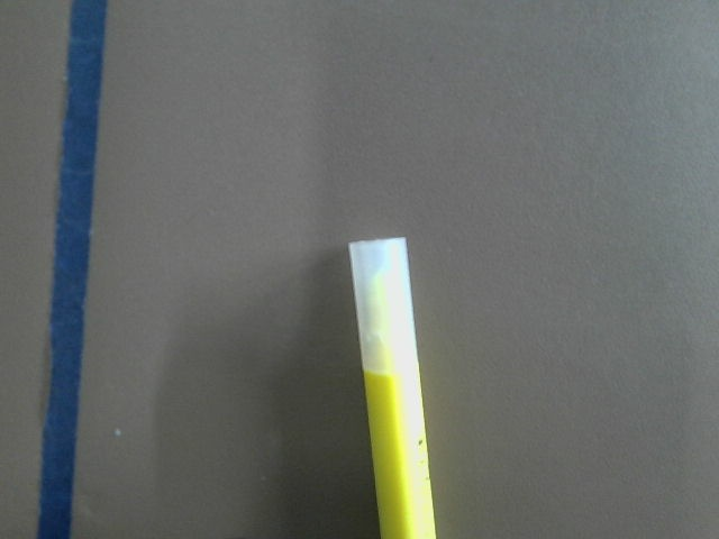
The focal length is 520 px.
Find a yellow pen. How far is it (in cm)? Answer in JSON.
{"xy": [380, 266], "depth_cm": 14.1}
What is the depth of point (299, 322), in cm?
15.2
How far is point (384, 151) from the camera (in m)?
0.149
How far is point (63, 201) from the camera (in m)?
0.148
